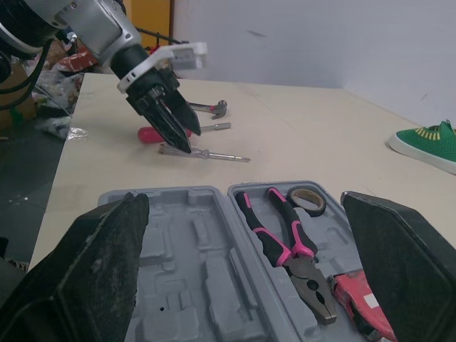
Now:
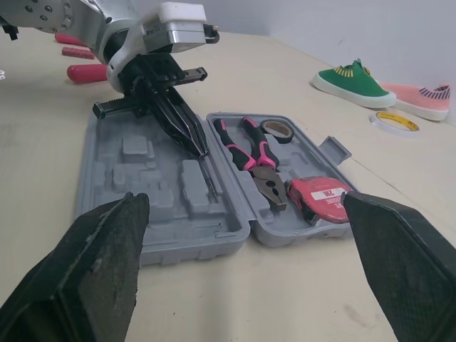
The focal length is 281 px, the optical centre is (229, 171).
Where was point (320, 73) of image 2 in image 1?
[399, 134]
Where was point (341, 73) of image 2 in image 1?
[425, 134]
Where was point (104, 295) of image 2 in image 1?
on the gripper
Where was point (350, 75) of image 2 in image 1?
[436, 138]
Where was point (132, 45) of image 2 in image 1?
moved
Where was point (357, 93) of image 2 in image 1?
[445, 159]
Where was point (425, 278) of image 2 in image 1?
on the gripper
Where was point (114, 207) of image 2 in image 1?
on the gripper
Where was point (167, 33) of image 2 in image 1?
moved
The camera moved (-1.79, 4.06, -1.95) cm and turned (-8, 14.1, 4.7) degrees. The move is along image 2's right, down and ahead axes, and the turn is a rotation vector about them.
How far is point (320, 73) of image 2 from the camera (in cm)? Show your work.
Match in image 1: (399, 134)
Lens distortion: small
Corrected for the turn = (399, 134) rotated by (8, -14.1, -4.7) degrees = (314, 89)
Shift in y = 89 - 73 = 16 px
Pixels from centre = 89 - 171 = -82 px
Depth = (focal length · move down - pixels from centre · move ahead) / shift = (281 · 4.06 - (-82) · (-1.95)) / 16 = (1140.86 - 159.9) / 16 = 980.96 / 16 = 61.3 cm
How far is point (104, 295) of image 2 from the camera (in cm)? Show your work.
Match in image 1: it moves with the camera, so can't triangulate
Depth ≈ 6.1 cm
